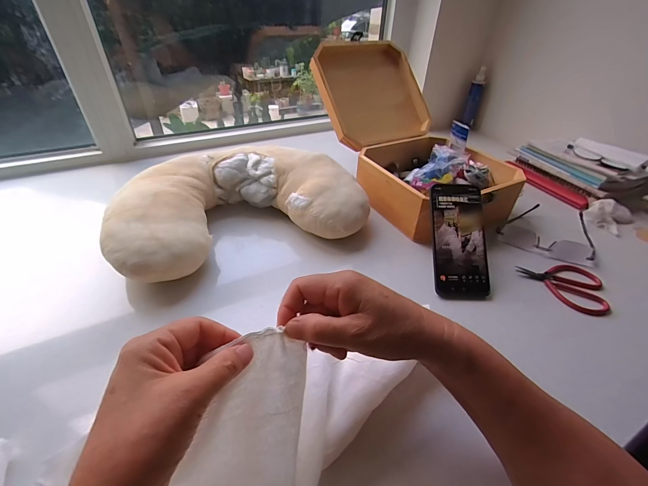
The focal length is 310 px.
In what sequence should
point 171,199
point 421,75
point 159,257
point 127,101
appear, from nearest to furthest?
point 159,257 < point 171,199 < point 421,75 < point 127,101

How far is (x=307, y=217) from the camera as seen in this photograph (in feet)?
1.625

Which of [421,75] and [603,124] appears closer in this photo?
[603,124]

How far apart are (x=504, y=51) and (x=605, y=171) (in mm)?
472

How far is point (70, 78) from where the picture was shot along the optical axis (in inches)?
24.79

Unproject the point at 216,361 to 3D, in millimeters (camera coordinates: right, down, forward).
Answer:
(-72, 79, 205)

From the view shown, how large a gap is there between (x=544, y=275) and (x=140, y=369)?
0.531m

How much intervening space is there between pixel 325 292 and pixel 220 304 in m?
0.435

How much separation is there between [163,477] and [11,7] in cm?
84.1

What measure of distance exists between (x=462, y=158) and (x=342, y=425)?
54.6 cm

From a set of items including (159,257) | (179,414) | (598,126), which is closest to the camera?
(179,414)

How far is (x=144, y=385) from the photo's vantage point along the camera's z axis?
0.177 meters

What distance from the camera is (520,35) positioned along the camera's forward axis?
809 mm

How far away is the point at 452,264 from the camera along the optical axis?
0.435 metres

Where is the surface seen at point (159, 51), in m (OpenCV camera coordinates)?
(-0.675, -0.783, 1.263)

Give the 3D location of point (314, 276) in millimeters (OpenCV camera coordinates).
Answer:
(-8, 27, 254)

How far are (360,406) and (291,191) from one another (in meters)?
0.357

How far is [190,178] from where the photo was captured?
1.685 ft

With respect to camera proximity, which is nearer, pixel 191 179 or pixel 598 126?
pixel 191 179

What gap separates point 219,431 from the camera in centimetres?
23.9

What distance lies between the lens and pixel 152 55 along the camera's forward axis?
1.252m

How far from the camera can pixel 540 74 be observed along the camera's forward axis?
2.571ft

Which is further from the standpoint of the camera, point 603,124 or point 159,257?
point 603,124
